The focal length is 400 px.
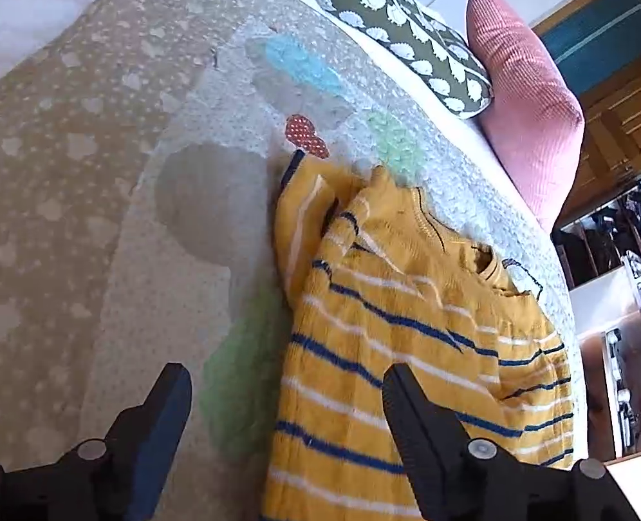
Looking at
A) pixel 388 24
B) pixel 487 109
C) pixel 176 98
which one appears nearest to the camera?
pixel 176 98

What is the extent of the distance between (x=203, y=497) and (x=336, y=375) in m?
0.082

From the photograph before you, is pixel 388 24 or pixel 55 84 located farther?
pixel 388 24

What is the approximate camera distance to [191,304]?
6.88 inches

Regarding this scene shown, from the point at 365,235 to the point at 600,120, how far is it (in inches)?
126.06

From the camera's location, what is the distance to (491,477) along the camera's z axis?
67 millimetres

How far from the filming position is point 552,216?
2.504ft

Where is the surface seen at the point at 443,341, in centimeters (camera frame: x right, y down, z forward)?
(7.5, 4.9, 23.0)

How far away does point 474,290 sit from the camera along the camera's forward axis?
32.5 cm

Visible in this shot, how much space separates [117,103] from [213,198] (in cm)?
7.8

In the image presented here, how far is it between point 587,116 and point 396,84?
3.015 metres

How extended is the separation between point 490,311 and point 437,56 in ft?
1.428

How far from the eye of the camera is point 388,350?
0.685ft

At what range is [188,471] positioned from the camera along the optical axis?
0.448 feet

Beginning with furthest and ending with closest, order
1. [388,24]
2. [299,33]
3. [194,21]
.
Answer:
[388,24] > [299,33] > [194,21]

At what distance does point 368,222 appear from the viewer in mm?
270

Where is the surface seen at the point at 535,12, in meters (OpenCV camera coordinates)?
(1.198, -1.332, 1.599)

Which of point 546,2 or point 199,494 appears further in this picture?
point 546,2

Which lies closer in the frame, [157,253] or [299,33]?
[157,253]

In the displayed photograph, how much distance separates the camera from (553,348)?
0.402m

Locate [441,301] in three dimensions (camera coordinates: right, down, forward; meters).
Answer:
(0.090, 0.030, 0.285)

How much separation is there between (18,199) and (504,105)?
691mm

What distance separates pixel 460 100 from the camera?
2.041ft
